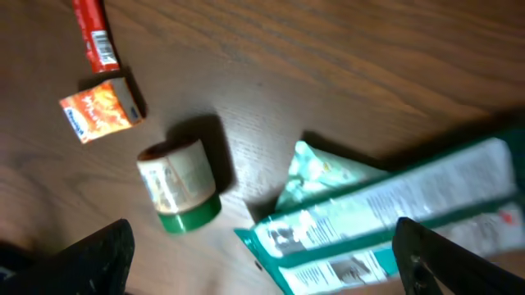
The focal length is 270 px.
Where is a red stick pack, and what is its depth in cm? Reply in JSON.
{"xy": [93, 34], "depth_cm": 27.1}
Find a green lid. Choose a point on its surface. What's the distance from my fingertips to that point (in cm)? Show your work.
Where the fingertips would meet: pixel (259, 243), depth ≈ 9.5 cm
Green lid: pixel (191, 217), depth ≈ 26.0 cm
Forward = object depth - fingertip depth = 26.0 - 9.5 = 16.5 cm
Right of the fingertips ≈ -6.7 cm
Down from the fingertips ≈ 3.5 cm
Straight-line distance = √(forward² + right² + down²) = √(16.5² + (-6.7)² + 3.5²) = 18.1 cm
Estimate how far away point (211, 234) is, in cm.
34.1
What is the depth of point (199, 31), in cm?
26.1
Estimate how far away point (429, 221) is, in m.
0.248
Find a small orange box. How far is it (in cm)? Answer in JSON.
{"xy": [101, 111], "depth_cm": 27.5}
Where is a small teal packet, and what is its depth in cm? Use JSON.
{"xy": [323, 177], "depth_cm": 26.0}
